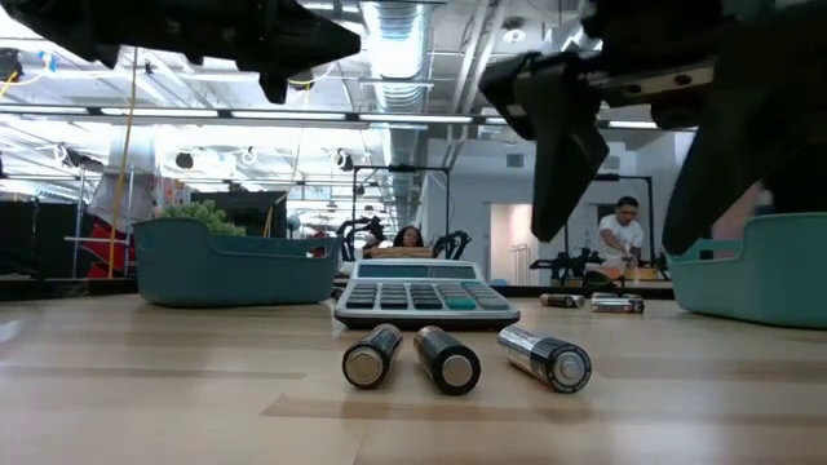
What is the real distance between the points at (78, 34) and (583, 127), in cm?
37.8
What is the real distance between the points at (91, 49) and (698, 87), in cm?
41.0
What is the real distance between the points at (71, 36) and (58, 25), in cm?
1.4
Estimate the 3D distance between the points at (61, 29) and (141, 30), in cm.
7.1
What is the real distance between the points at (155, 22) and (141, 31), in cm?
1.6
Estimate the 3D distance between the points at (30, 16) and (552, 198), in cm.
42.0
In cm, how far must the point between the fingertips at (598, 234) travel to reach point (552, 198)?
2.9
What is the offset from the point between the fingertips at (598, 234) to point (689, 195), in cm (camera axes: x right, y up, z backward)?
1.9, 1.3, 2.6
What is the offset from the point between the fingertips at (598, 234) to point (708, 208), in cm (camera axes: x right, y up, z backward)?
2.7, 0.9, 2.3
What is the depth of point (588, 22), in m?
0.194
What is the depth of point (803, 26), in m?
0.125
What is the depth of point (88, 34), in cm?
32.5
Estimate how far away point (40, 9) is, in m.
0.333
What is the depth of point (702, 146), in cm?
14.3
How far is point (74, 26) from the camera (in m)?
0.330
